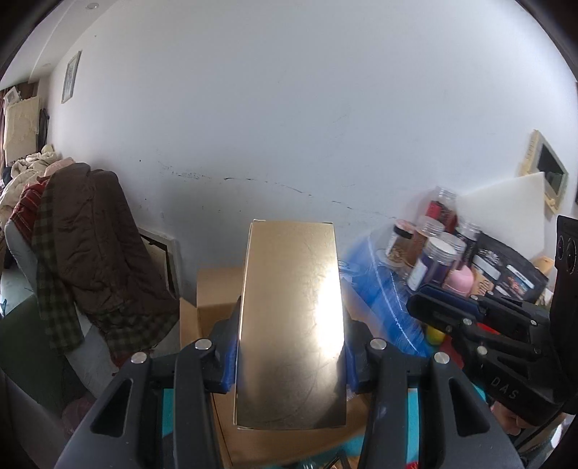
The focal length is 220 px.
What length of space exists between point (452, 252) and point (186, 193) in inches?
28.84

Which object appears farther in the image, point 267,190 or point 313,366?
point 267,190

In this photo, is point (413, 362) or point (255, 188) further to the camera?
point (255, 188)

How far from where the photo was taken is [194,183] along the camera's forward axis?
2.098 ft

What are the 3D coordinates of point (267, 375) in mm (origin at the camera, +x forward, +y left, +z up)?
(76, 8, -51)

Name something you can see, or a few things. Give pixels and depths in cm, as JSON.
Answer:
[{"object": "open cardboard box", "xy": [217, 289], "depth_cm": 37.9}, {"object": "gold box", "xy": [291, 325], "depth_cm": 8.6}]

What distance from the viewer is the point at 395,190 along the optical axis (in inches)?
18.50

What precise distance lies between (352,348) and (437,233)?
38.7 centimetres

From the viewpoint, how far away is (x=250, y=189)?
591 mm

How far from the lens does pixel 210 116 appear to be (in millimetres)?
529

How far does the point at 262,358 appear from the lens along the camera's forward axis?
0.079m

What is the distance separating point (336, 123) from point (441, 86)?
0.948 ft

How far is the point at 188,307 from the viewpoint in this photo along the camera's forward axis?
0.274 meters

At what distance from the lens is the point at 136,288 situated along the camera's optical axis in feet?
2.049

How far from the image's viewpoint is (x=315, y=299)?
92 millimetres

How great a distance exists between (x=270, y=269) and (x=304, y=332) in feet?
0.105

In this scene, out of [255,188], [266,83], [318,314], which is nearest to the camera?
[318,314]

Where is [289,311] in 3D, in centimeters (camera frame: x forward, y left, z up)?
(8.9, -0.1, -2.8)
